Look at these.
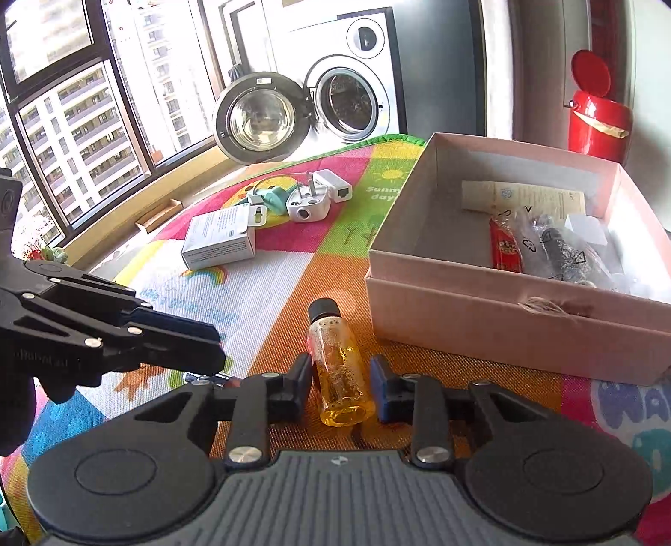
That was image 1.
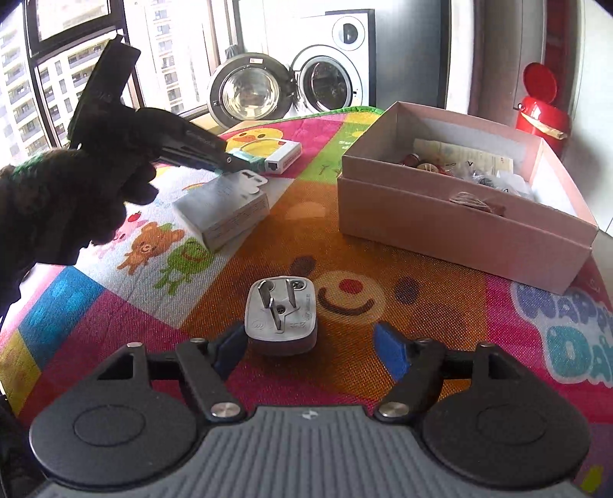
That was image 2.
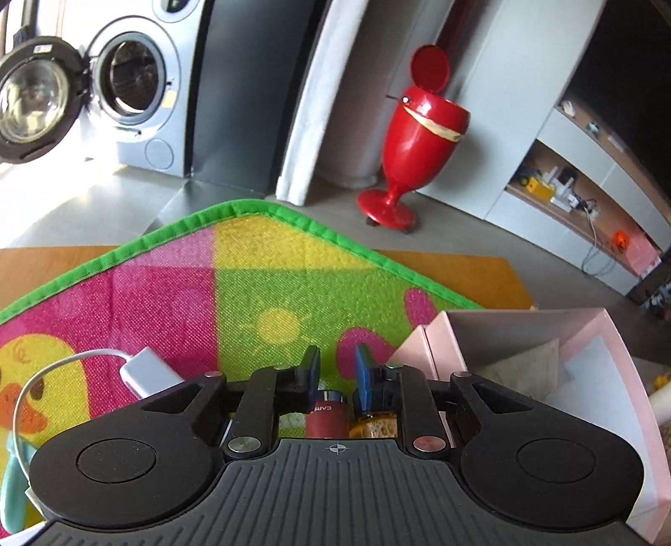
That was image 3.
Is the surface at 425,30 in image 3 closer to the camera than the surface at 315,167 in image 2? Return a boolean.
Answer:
false
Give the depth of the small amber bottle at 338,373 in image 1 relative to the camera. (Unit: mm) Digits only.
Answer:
126
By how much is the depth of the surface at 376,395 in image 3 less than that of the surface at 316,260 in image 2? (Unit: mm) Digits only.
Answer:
114
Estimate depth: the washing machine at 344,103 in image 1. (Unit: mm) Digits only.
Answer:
1430
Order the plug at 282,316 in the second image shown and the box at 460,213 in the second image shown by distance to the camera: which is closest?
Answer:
plug
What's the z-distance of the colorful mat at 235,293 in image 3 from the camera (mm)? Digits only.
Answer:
183
